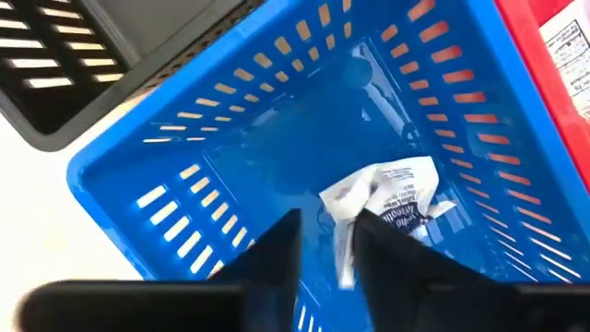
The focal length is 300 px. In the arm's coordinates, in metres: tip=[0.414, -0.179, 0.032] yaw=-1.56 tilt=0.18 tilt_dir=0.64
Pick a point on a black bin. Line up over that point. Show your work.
Black bin: pixel (55, 64)
Going straight down, the gripper lands at: (329, 202)
Offset right in the picture ~ -0.090 m
Offset up in the picture ~ 0.054 m
Picture right, in the arm's axes = (cos(yaw), sin(yaw)) = (cos(-1.56), sin(-1.56)) = (0.011, -1.000)
Picture up, in the arm's axes = (-sin(yaw), cos(yaw)) = (1.000, 0.011)
Move = offset right * picture right + offset up * picture up = -0.090 * (0.011, -1.000) + 0.054 * (1.000, 0.011) = (0.053, 0.091) m
Target = tip + move = (0.414, -0.179) + (0.053, 0.091) = (0.467, -0.088) m
Length of the move = sqrt(0.053**2 + 0.091**2) = 0.105 m
Lined up before moving (within 0.02 m)? 0.105 >= 0.02, so no
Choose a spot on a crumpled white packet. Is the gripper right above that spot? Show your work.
Crumpled white packet: pixel (392, 193)
Going straight down, the gripper lands at: (329, 202)
Offset right in the picture ~ 0.026 m
Offset up in the picture ~ 0.006 m
Picture right, in the arm's axes = (cos(yaw), sin(yaw)) = (cos(-1.56), sin(-1.56)) = (0.011, -1.000)
Picture up, in the arm's axes = (-sin(yaw), cos(yaw)) = (1.000, 0.011)
Move = offset right * picture right + offset up * picture up = 0.026 * (0.011, -1.000) + 0.006 * (1.000, 0.011) = (0.006, -0.026) m
Target = tip + move = (0.414, -0.179) + (0.006, -0.026) = (0.420, -0.205) m
Length of the move = sqrt(0.006**2 + (-0.026)**2) = 0.027 m
Lined up (within 0.02 m)? 0.027 >= 0.02, so no
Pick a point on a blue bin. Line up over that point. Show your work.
Blue bin: pixel (230, 158)
Going straight down, the gripper lands at: (329, 202)
Offset right in the picture ~ -0.045 m
Offset up in the picture ~ 0.017 m
Picture right, in the arm's axes = (cos(yaw), sin(yaw)) = (cos(-1.56), sin(-1.56)) = (0.011, -1.000)
Picture up, in the arm's axes = (-sin(yaw), cos(yaw)) = (1.000, 0.011)
Move = offset right * picture right + offset up * picture up = -0.045 * (0.011, -1.000) + 0.017 * (1.000, 0.011) = (0.017, 0.045) m
Target = tip + move = (0.414, -0.179) + (0.017, 0.045) = (0.431, -0.134) m
Length of the move = sqrt(0.017**2 + 0.045**2) = 0.048 m
Lined up before moving (within 0.02 m)? 0.048 >= 0.02, so no
